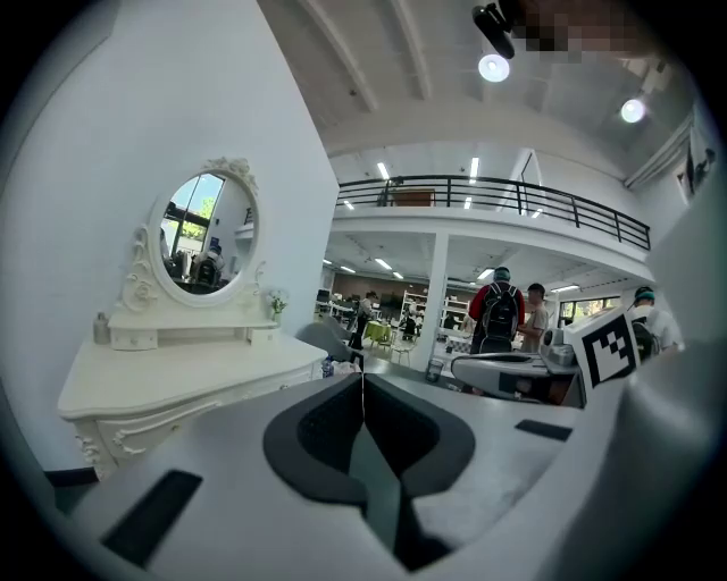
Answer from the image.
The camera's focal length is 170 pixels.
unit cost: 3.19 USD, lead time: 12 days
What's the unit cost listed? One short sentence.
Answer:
The unit cost is 3.19 USD.
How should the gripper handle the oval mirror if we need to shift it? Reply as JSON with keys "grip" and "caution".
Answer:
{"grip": "hold the outer frame or base firmly, not the glass", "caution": "move slowly and avoid squeezing the carved ornament, which could chip"}
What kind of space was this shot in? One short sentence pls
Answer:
It's a bright, white-walled indoor workspace with an upper level.
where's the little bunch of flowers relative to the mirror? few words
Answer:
next to it, on the right
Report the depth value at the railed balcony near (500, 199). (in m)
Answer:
2.66 m.
